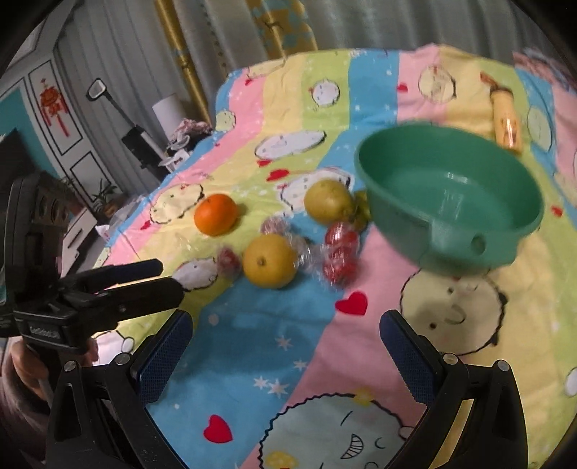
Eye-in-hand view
[request] To touch the vacuum and then the yellow citrus fruit seen at 269,261, should the gripper travel to the left or right?
a: right b: left
[reply] a
[request] If a depth cutoff kept only the closer of the yellow-green pear and the vacuum, would the yellow-green pear be cut out?
a: no b: yes
[reply] a
[request] If a divider were set up midway between the vacuum and the yellow citrus fruit seen at 269,261, which compartment would the yellow citrus fruit seen at 269,261 end up in, from the camera's view: left or right?
a: left b: right
[reply] b
[request] If the vacuum and the yellow citrus fruit seen at 269,261 were towed in a line straight toward the camera, would the vacuum be in front?
a: yes b: no
[reply] b
